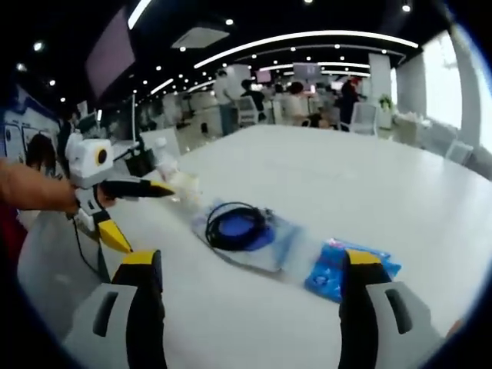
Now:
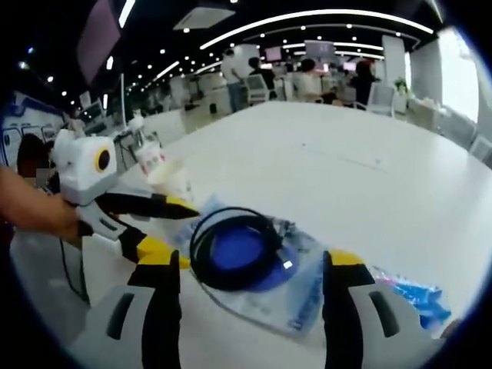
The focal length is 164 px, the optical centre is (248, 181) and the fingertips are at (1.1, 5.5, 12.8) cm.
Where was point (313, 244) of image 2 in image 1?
[285, 223]
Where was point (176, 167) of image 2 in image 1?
[190, 177]
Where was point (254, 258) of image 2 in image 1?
[246, 231]
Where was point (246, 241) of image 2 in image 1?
[241, 222]
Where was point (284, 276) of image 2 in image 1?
[267, 241]
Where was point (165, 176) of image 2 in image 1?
[183, 183]
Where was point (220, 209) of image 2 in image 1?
[223, 204]
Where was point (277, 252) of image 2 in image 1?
[261, 227]
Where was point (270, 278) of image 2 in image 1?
[257, 242]
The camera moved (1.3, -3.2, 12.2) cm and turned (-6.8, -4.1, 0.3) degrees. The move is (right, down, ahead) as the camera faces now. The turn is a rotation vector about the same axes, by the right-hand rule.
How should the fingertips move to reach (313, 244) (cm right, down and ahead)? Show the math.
Same point in image 1: (285, 223)
Lens distortion: too large to triangulate
Depth ≈ 17.3 cm
Right of the camera ≈ 7.6 cm
Down from the camera ≈ 7.5 cm
Offset = (right, down, depth) - fingertips = (7.6, 7.5, 17.3) - (1.1, 5.5, 12.8) = (6.5, 2.0, 4.5) cm
Between the fingers? no
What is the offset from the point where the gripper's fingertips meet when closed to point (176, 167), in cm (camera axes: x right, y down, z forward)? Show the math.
Same point in image 1: (190, 177)
Lens distortion: too large to triangulate
Depth ≈ 25.5 cm
Right of the camera ≈ -12.2 cm
Down from the camera ≈ -2.5 cm
Offset = (right, down, depth) - fingertips = (-12.2, -2.5, 25.5) - (1.1, 5.5, 12.8) = (-13.3, -8.0, 12.7) cm
Between the fingers? no
